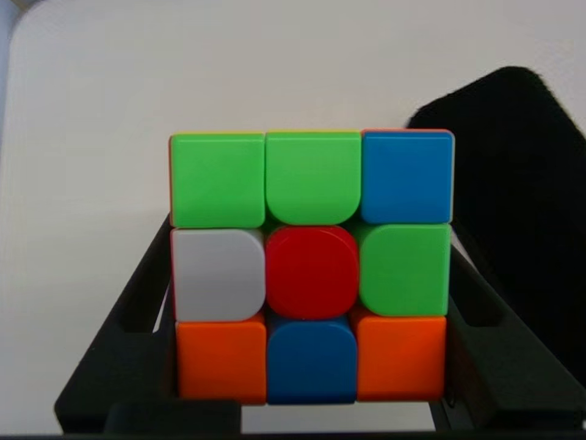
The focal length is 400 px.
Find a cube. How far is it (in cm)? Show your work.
Location: (216, 159)
Endpoints: (216, 133), (217, 227)
Apparent span = sqrt((217 - 216)**2 + (227 - 133)**2) = 94 px
Actual span ~ 1.9 cm
Depth = focal length * actual span / apparent span = 400 * 1.9 / 94 = 8.1 cm
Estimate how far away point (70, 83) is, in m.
0.222
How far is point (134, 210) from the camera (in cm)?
20.3
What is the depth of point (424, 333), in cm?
8.3
